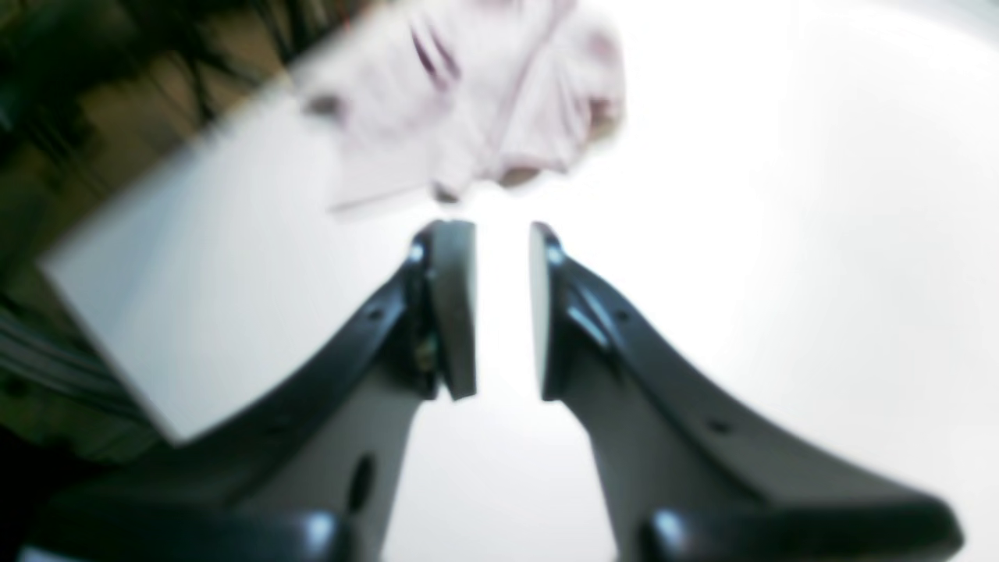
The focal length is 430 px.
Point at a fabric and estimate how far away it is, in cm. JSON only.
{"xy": [480, 92], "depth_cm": 35.1}
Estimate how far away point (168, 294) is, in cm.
34.8
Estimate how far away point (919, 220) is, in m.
0.279
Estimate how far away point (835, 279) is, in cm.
26.6
